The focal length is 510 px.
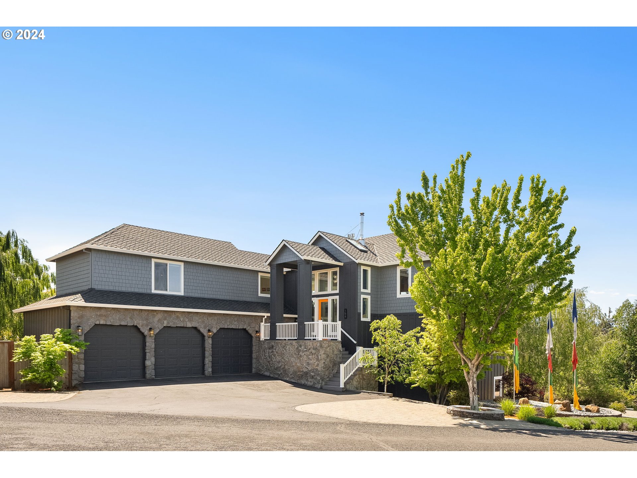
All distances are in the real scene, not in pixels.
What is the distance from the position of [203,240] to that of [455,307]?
53.5 feet

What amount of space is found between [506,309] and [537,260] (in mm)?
1597

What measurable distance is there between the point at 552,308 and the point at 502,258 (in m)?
2.07

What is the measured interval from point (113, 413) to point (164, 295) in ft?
36.5

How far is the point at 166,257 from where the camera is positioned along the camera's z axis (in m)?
23.0

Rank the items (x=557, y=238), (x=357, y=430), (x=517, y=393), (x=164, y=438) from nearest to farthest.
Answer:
(x=164, y=438) < (x=357, y=430) < (x=557, y=238) < (x=517, y=393)

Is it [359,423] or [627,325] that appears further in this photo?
[627,325]

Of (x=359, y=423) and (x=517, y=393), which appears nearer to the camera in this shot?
(x=359, y=423)

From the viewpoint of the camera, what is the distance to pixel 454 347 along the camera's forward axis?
1531 cm

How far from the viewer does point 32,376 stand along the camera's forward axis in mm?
17094

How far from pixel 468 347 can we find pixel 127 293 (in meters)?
14.1

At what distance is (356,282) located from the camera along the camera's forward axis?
23656 millimetres

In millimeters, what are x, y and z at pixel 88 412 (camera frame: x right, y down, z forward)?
(-5398, 4065, 12016)

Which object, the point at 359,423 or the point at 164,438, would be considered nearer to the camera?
the point at 164,438

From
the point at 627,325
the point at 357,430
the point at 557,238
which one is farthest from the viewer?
the point at 627,325

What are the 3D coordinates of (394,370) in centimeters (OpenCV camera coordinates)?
(317, 548, 2130)

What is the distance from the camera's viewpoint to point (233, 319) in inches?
941

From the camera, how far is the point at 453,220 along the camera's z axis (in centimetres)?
1516

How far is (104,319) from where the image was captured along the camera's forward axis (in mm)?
19719

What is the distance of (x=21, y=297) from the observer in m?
26.7

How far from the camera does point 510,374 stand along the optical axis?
24938 millimetres

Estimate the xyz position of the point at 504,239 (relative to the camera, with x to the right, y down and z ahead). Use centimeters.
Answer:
(537, 0, 1475)

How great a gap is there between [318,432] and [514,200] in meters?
8.79
